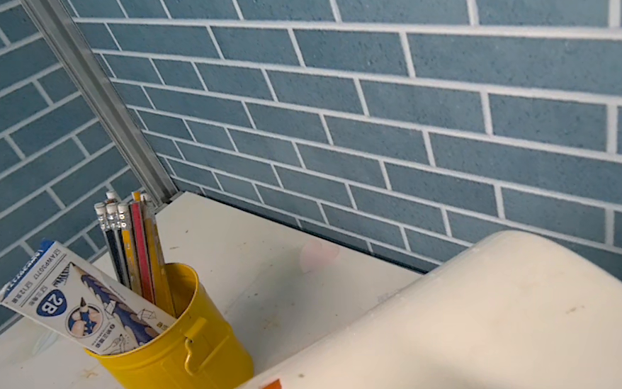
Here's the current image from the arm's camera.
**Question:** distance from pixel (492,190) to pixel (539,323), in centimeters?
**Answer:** 26.2

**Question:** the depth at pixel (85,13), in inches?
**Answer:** 27.2

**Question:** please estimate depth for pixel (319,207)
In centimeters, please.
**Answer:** 59.6

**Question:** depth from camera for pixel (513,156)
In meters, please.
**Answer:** 0.346

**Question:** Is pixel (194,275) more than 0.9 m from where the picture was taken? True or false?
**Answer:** false

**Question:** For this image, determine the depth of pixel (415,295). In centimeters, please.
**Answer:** 17.3

